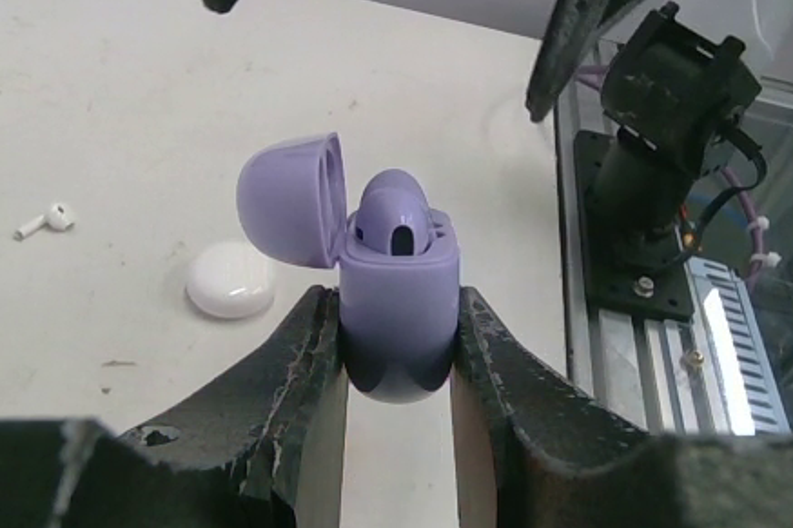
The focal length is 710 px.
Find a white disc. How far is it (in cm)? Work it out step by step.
Position in the image: (231, 285)
Opposite edges: (187, 281), (274, 281)
Span in pixels = 274 − 187 = 87 px
True span ≈ 4.7 cm
Depth = focal length × true span / span in pixels = 710 × 4.7 / 87 = 38.4 cm
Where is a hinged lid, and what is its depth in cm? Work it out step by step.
Position in the image: (287, 202)
Opposite edges: (284, 142), (300, 265)
Span in pixels = √((300 − 284)² + (265 − 142)²) = 124 px
True span ≈ 2.2 cm
Depth = focal length × true span / span in pixels = 710 × 2.2 / 124 = 12.6 cm
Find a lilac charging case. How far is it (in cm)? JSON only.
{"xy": [400, 285], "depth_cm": 11.1}
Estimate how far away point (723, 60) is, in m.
0.410
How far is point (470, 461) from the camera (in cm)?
9.9
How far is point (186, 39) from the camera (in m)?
0.605
